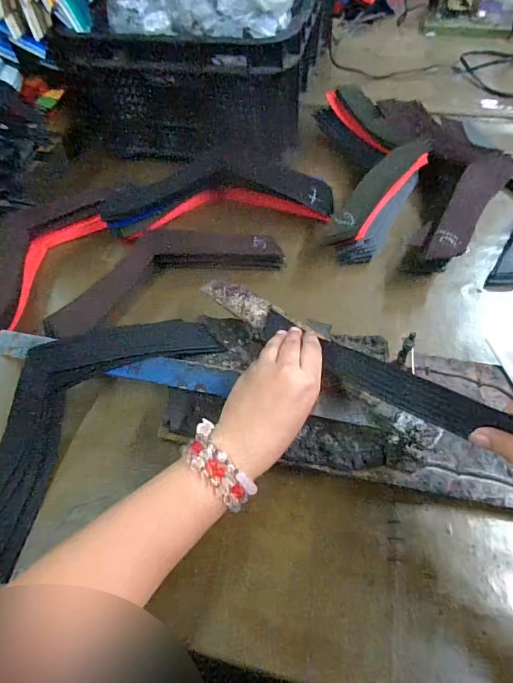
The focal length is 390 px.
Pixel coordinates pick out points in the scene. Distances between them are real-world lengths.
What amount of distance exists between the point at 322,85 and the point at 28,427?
32.61 inches

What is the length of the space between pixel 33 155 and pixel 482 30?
939 millimetres

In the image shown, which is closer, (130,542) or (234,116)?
(130,542)

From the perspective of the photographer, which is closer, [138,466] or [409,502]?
[409,502]

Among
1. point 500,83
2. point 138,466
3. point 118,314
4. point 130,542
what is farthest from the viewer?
point 500,83

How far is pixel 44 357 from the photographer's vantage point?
1.411 ft

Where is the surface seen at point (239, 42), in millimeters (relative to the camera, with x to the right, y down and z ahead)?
(-22, -394, 519)

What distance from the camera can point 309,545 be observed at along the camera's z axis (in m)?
0.374

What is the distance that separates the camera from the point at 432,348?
0.483 metres

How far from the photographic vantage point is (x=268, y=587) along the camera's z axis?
14.14 inches

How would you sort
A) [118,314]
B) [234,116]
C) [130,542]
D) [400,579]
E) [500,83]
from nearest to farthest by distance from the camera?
1. [130,542]
2. [400,579]
3. [118,314]
4. [234,116]
5. [500,83]

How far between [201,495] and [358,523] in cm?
17.8

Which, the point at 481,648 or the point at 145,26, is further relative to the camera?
the point at 145,26

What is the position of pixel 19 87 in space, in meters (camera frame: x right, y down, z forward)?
(-0.362, -0.389, 0.601)

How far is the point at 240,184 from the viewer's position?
0.607 metres

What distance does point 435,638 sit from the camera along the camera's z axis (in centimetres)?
33.0

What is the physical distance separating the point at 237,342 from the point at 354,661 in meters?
0.306

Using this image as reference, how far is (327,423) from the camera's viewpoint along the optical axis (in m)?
0.388

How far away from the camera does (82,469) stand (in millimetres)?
423

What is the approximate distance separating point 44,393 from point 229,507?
258mm

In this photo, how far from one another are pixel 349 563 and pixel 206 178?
0.547 m

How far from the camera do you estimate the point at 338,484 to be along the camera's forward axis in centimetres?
39.7

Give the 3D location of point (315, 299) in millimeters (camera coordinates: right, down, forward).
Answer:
(84, -60, 559)
